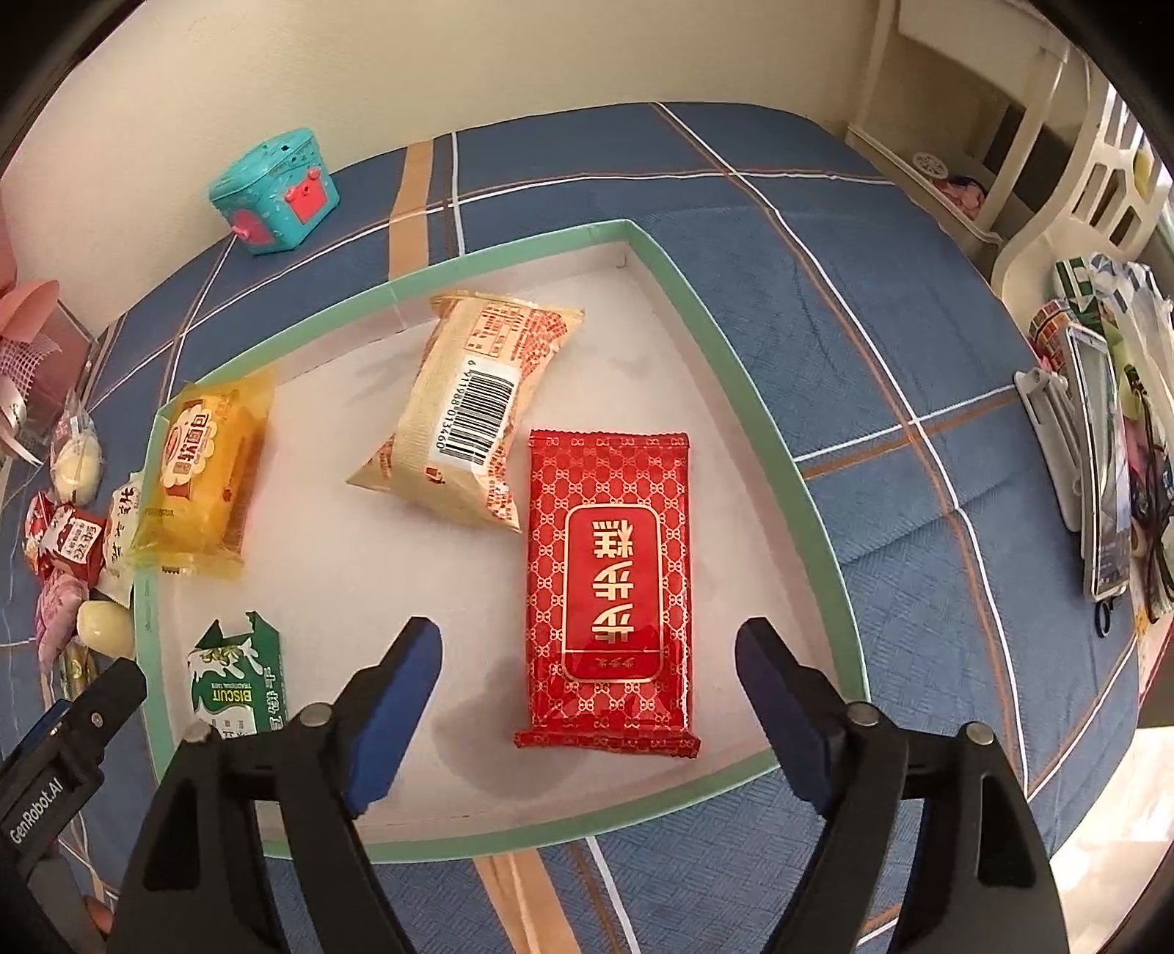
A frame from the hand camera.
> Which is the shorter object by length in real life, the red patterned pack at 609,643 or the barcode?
the barcode
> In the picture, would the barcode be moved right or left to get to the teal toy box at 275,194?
left
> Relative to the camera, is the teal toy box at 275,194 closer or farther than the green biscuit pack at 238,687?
farther
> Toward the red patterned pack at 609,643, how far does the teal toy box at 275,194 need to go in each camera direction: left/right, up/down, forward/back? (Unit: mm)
233 mm right, 270 mm down, 69 mm back
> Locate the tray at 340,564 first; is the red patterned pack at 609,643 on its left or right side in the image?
right
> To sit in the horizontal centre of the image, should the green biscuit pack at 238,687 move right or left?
right
